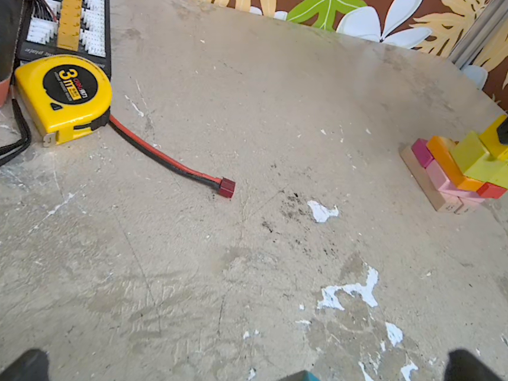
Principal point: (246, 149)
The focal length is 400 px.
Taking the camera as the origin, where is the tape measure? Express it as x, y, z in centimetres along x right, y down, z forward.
(-12.6, -4.0, 27.2)
